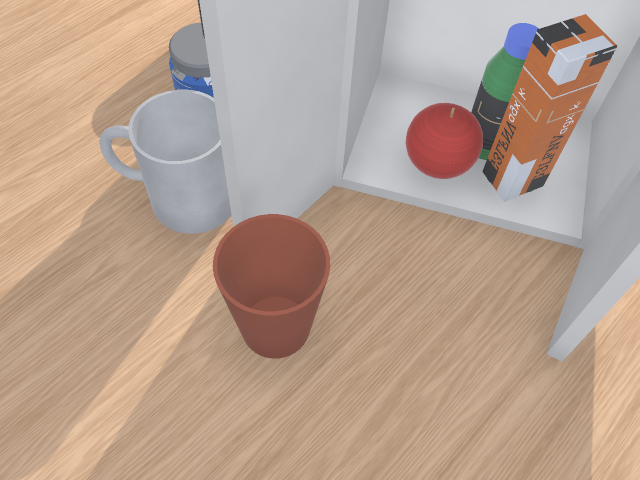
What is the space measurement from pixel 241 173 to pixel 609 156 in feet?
1.079

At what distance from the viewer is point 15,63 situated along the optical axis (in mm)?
712

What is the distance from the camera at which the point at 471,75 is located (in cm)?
67.1

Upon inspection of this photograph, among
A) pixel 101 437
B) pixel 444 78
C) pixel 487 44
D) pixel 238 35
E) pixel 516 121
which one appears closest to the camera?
pixel 238 35

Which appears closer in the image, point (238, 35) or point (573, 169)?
point (238, 35)

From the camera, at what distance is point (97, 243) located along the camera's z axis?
59.3 centimetres

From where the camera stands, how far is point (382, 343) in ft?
1.800

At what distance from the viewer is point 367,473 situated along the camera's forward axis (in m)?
0.492

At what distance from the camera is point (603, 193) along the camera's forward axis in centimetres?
56.3

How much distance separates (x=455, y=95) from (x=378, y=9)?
0.161 metres

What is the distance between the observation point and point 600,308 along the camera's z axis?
0.463 metres

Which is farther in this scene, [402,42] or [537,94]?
[402,42]

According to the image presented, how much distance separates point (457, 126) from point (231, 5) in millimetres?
279

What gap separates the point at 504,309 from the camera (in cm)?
56.9

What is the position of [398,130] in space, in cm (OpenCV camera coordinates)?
(7.9, -11.1, 65.9)

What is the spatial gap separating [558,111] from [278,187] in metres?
0.233

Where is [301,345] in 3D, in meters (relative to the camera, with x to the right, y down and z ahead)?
(-0.015, 0.087, 0.538)
